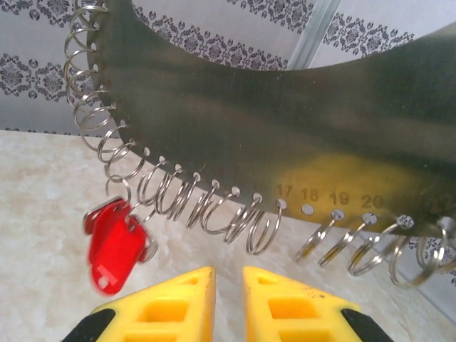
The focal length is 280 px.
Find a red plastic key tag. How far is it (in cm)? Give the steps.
Location: (114, 242)
Endpoints: (101, 246), (136, 263)
Apparent size = √((136 - 101)² + (263 - 246)²) = 39 px
Physical size ≈ 1.9 cm
Distance = focal length · physical size / apparent size = 280 · 1.9 / 39 = 13.6 cm
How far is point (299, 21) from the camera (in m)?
0.676
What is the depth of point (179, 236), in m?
0.398
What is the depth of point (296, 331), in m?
0.058
